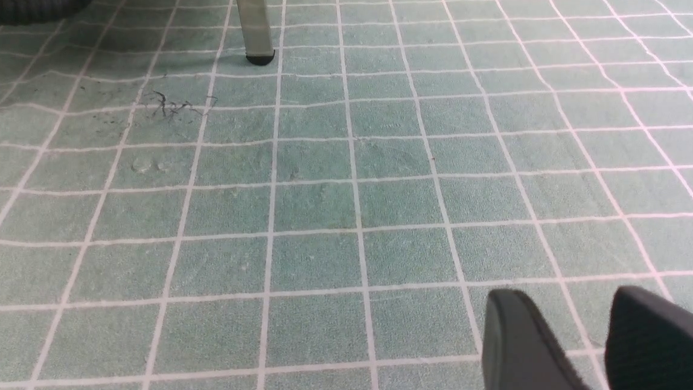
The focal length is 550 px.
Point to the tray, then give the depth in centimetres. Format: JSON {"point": null, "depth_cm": null}
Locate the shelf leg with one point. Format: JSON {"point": [252, 18]}
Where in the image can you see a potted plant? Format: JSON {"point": null}
